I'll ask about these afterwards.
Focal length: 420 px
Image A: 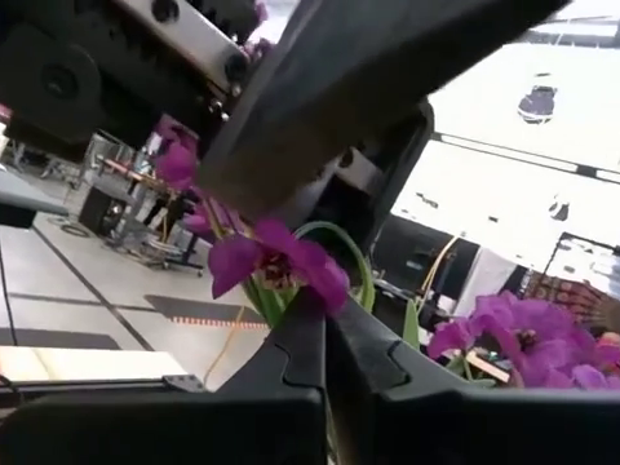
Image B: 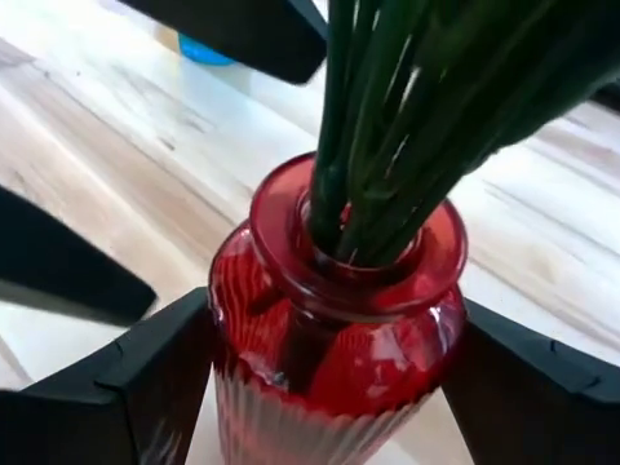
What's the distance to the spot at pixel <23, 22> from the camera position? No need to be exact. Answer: 0.3 m
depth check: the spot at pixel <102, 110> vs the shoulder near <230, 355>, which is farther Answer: The spot at pixel <102, 110>
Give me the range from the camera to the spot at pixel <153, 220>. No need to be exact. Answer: 0.2 m
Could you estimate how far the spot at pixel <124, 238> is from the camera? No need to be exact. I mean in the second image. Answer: 0.2 m
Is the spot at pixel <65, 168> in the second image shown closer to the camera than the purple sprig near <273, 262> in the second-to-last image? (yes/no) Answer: No
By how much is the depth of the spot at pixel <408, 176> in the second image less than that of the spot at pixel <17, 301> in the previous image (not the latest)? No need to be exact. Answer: 2.3 m
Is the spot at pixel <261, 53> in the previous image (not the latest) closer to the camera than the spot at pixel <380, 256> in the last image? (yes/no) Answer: No
